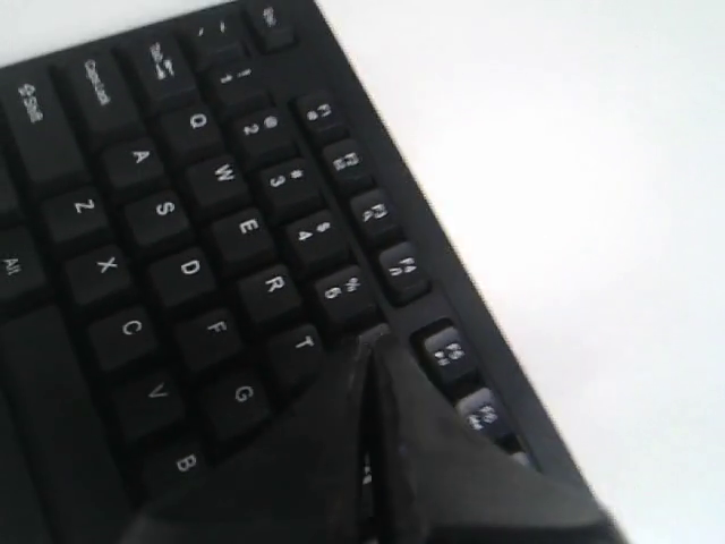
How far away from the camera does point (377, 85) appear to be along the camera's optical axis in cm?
21.2

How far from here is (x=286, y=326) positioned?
0.153 m

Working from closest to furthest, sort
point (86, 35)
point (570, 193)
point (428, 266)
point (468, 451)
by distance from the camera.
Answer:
point (468, 451), point (428, 266), point (86, 35), point (570, 193)

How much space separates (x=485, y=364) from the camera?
6.28 inches

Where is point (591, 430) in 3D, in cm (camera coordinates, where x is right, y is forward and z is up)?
(7.6, 18.5, -6.0)

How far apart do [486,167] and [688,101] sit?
0.107 metres

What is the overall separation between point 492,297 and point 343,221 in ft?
0.203

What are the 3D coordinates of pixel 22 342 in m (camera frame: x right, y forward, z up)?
(-0.085, 0.141, -0.023)

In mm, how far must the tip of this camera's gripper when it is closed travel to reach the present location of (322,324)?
38

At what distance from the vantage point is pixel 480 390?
0.154m

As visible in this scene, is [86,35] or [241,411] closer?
[241,411]

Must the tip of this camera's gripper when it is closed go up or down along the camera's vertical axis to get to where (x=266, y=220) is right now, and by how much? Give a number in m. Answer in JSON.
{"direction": "up", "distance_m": 0.042}

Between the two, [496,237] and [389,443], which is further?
[496,237]

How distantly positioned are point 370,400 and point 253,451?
3.4 centimetres

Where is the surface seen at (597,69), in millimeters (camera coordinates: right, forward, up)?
(100, 238, 76)

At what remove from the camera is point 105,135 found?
16.1cm

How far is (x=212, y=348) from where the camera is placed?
14.6 cm

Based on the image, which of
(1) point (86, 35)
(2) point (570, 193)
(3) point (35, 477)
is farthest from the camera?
(2) point (570, 193)

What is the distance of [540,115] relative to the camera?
0.223 metres

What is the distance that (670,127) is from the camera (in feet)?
0.779

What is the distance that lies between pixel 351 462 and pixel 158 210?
0.110 meters

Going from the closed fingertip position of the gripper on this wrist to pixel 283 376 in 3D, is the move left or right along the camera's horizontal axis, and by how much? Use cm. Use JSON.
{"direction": "left", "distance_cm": 2.2}

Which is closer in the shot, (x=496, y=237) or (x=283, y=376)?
(x=283, y=376)

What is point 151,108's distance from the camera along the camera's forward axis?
0.547 ft

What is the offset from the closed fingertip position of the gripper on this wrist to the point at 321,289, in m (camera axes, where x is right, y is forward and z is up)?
(-0.013, 0.036, 0.022)

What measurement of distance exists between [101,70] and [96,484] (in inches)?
4.52

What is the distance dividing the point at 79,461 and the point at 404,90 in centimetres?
16.1
